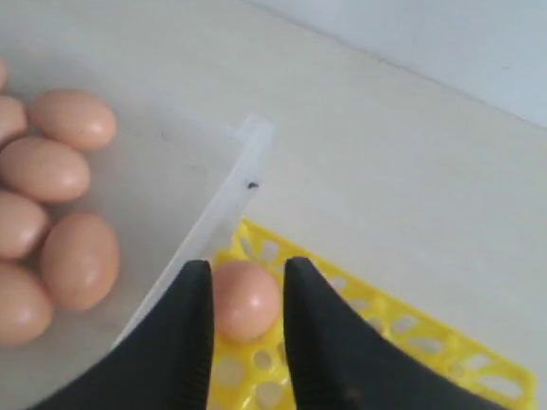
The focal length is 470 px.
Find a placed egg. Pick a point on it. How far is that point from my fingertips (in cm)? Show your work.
Where the fingertips would meet: at (246, 295), depth ≈ 12.0 cm
Placed egg: at (244, 298), depth ≈ 23.7 cm
Forward = object depth - fingertip depth = 23.7 - 12.0 = 11.7 cm
Right of the fingertips ≈ 0.1 cm
Down from the fingertips ≈ 3.4 cm
Distance = sqrt(forward^2 + right^2 + down^2) = sqrt(11.7^2 + 0.1^2 + 3.4^2) = 12.2 cm
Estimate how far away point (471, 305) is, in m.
0.322
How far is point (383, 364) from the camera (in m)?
0.071
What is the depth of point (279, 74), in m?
0.405
